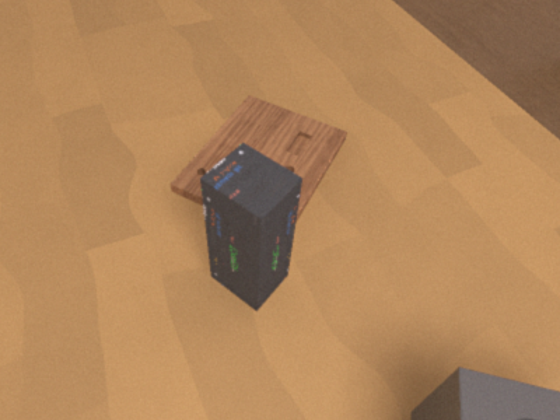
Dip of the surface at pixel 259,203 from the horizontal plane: 0 deg
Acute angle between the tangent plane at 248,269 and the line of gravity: 0 deg
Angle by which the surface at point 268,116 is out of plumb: 90 deg
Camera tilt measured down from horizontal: 53 deg
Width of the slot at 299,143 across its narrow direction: 0.4 inches
